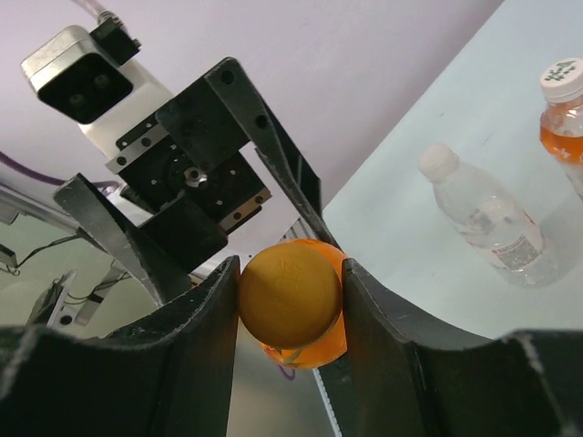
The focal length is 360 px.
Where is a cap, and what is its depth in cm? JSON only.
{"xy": [561, 79], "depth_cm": 26.0}
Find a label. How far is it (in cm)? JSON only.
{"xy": [519, 254], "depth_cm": 35.9}
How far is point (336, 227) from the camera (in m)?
0.770
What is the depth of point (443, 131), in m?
0.661
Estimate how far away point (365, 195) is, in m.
0.748
